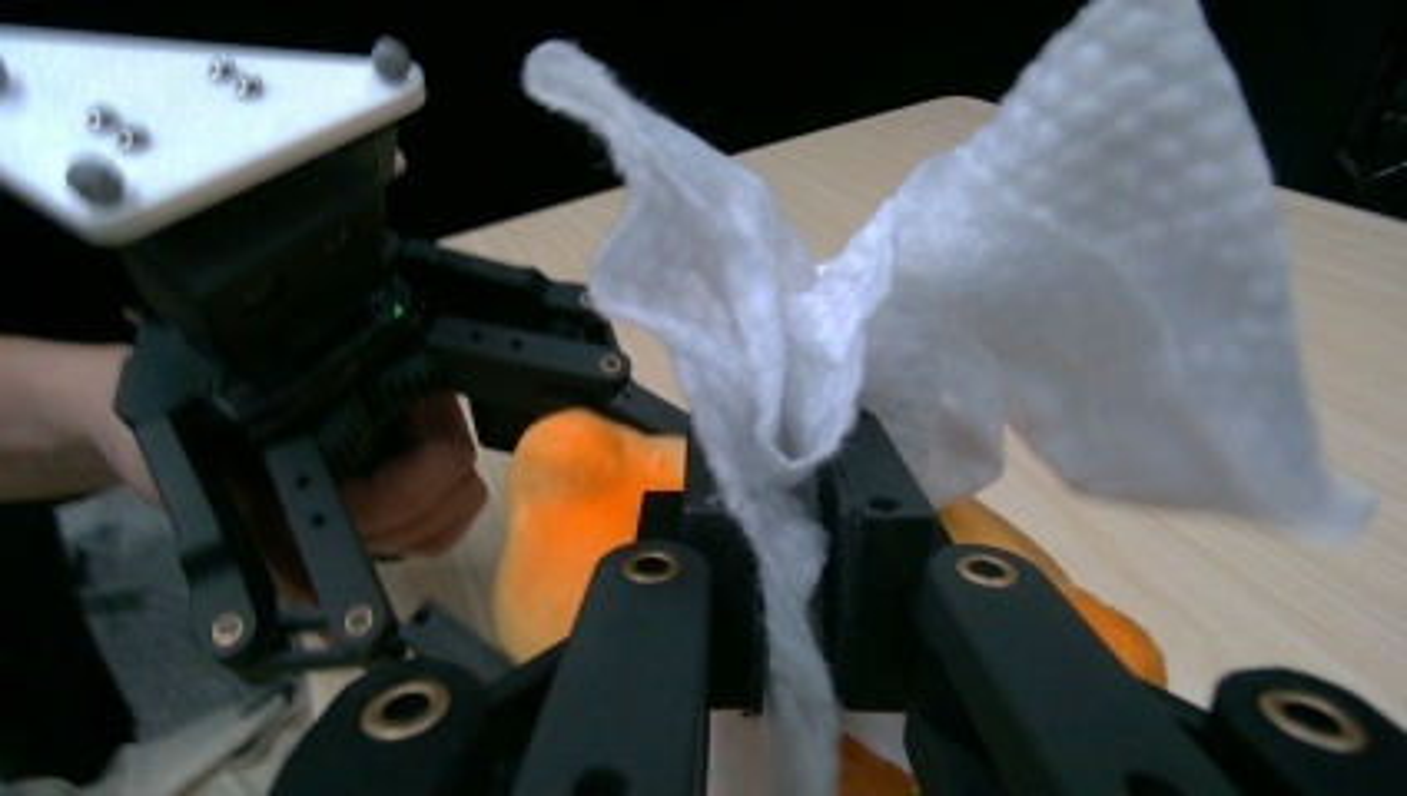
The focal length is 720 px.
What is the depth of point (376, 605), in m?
0.135
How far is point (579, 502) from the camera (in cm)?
11.5
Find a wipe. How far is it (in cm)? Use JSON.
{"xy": [1027, 300], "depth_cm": 9.3}
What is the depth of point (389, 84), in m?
0.131
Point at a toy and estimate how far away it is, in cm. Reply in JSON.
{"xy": [582, 499], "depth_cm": 11.5}
